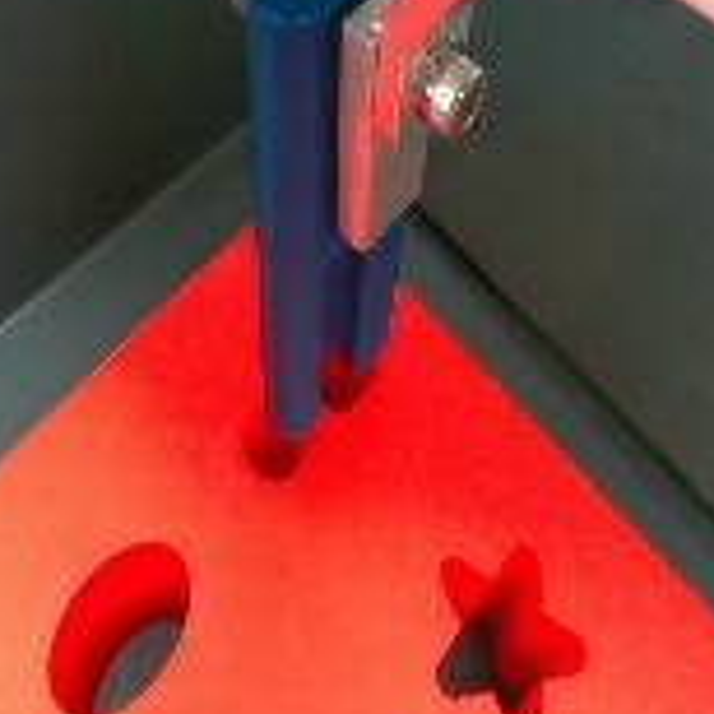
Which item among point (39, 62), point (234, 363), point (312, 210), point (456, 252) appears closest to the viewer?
point (312, 210)

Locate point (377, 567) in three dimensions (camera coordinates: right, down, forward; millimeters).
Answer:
(5, 40, 189)

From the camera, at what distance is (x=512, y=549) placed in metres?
0.20

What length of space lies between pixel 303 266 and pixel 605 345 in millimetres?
157

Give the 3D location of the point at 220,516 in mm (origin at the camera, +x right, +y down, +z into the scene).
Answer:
(-36, 31, 189)

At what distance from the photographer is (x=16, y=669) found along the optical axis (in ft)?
0.55

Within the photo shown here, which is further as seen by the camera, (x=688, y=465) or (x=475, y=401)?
(x=688, y=465)

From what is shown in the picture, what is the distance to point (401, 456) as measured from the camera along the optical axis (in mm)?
202

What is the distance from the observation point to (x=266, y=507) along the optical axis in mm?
191

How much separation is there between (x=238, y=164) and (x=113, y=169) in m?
0.06

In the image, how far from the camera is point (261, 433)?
206mm

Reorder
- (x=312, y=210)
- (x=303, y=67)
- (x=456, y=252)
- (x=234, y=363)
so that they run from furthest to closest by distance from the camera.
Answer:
(x=456, y=252), (x=234, y=363), (x=312, y=210), (x=303, y=67)

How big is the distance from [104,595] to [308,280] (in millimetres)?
90

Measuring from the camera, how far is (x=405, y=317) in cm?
22.1

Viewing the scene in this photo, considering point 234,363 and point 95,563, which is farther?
point 234,363

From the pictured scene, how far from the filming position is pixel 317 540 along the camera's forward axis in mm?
189

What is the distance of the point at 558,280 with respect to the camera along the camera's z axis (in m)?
0.28

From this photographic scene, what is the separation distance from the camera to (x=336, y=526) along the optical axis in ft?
0.63

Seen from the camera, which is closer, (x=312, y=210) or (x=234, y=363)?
(x=312, y=210)

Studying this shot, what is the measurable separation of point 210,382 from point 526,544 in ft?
0.30

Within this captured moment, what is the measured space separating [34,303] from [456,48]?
204mm

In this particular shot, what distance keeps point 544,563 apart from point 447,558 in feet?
0.08

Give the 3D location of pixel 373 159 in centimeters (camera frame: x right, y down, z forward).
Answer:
(0.3, -2.6, 12.9)
